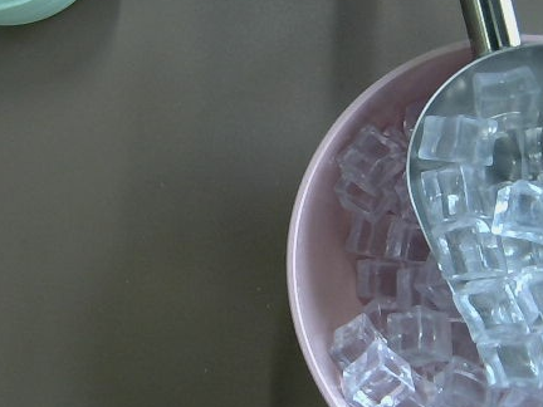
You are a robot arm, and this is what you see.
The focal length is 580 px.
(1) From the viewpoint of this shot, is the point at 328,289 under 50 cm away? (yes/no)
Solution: yes
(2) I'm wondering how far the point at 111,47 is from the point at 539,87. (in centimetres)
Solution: Best guess: 24.4 cm.
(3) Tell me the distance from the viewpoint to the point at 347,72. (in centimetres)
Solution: Its depth is about 35.6 cm.
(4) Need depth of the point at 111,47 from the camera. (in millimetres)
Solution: Depth: 358 mm.
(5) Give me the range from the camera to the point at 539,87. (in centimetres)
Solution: I'd say 25.4 cm.
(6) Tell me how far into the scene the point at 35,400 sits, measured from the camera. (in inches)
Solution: The point at 35,400 sits about 12.6 in away.
